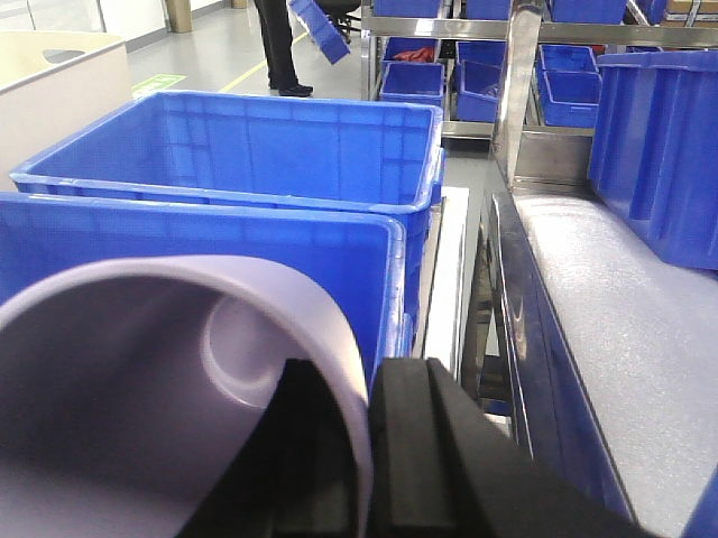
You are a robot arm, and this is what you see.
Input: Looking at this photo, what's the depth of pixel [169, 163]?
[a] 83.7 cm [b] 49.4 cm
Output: a
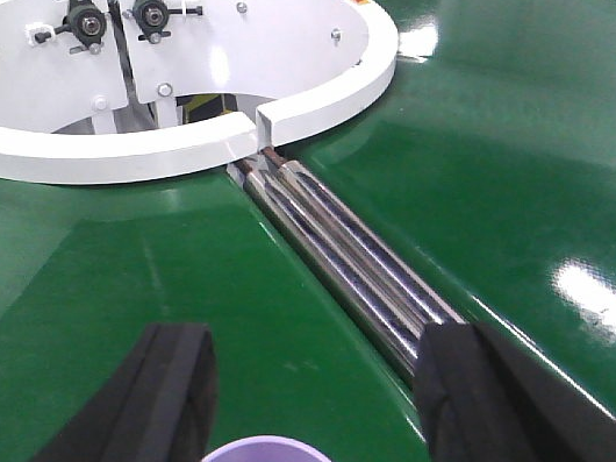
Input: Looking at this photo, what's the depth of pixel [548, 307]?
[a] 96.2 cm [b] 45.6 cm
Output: b
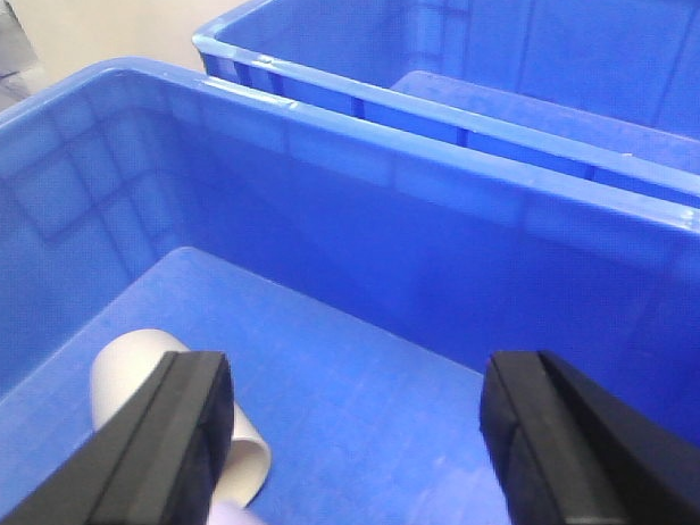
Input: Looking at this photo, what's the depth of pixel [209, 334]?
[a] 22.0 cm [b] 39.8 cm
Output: b
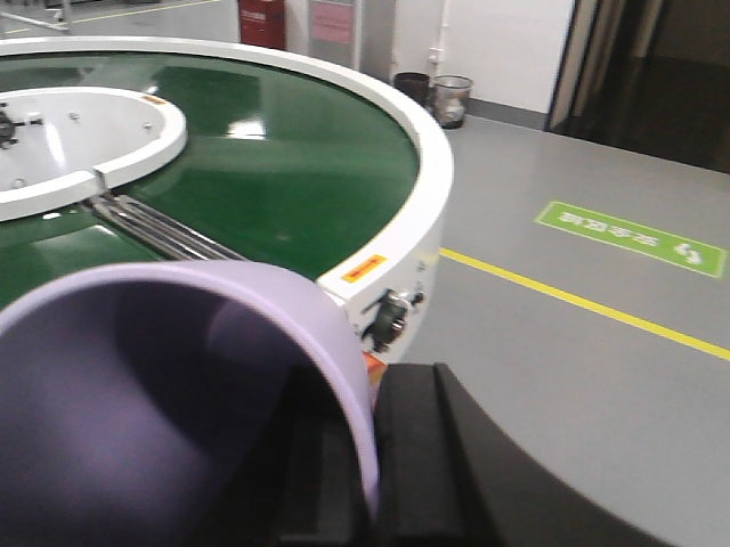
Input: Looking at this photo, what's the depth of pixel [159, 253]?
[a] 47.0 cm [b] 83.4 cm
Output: b
